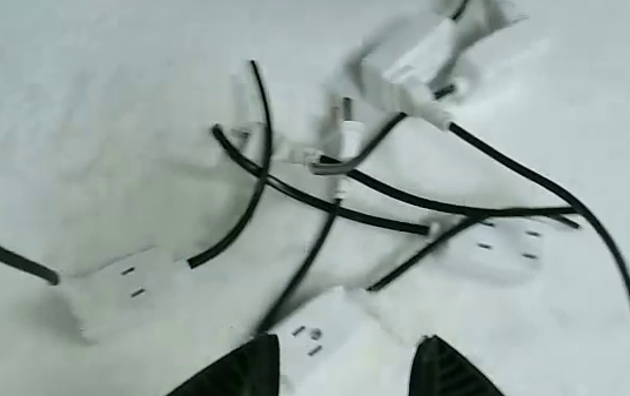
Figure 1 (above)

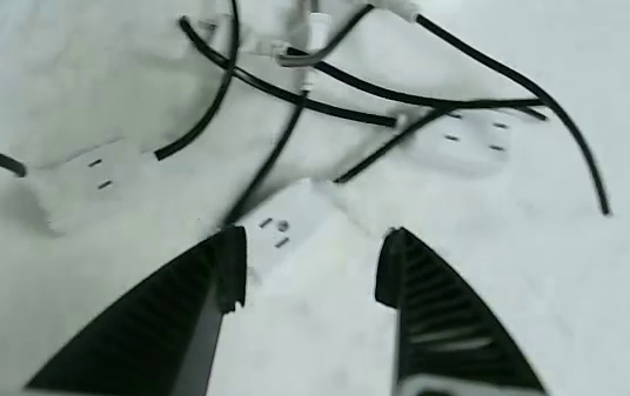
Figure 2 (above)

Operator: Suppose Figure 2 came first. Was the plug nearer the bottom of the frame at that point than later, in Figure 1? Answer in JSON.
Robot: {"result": "no"}
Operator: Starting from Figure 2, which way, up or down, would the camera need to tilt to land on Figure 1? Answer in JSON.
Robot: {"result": "up"}
